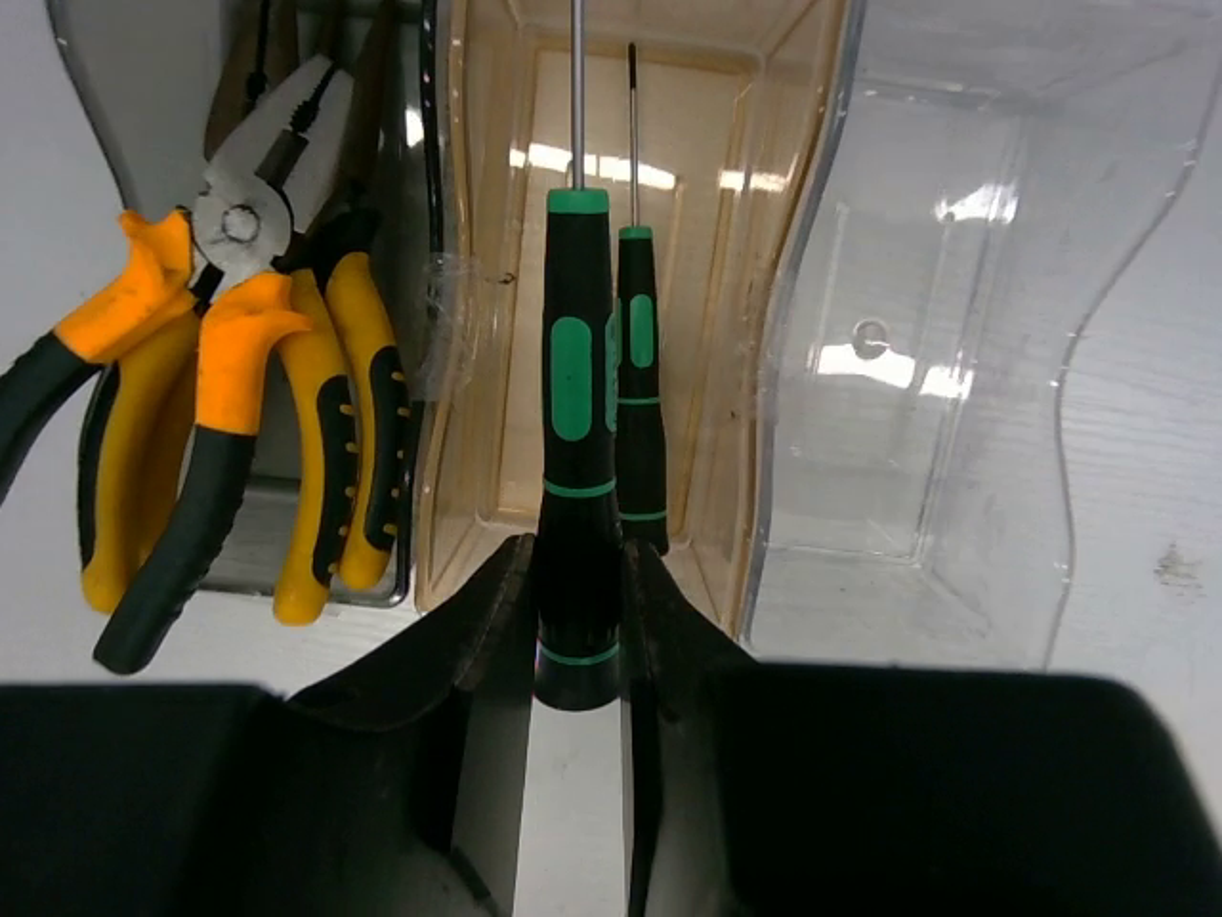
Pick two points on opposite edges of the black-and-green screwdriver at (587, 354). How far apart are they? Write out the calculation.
Real size: about 1.2 cm
Edge pixels: (542, 354), (615, 355)
Size in pixels = sqrt((615 - 542)^2 + (355 - 354)^2) = 73 px
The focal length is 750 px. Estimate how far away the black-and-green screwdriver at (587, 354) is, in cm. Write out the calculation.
Distance from the camera = focal length * real size / size in pixels = 750 * 1.2 / 73 = 12.3 cm
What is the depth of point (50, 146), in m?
0.219
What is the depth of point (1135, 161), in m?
0.218
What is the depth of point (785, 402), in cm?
23.5
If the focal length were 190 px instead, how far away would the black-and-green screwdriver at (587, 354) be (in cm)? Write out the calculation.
Distance from the camera = focal length * real size / size in pixels = 190 * 1.2 / 73 = 3.1 cm
